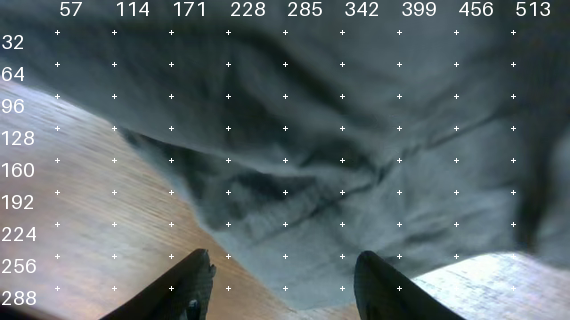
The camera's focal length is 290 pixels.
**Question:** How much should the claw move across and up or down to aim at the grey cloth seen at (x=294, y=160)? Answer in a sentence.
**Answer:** Lining up the fingers on the grey cloth seen at (x=294, y=160) means moving them 0.2 in right and 0.9 in up.

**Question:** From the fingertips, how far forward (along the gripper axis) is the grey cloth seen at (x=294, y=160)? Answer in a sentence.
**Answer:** Only counting the approach direction, the grey cloth seen at (x=294, y=160) is forward of the fingertip plane by 1.2 in.

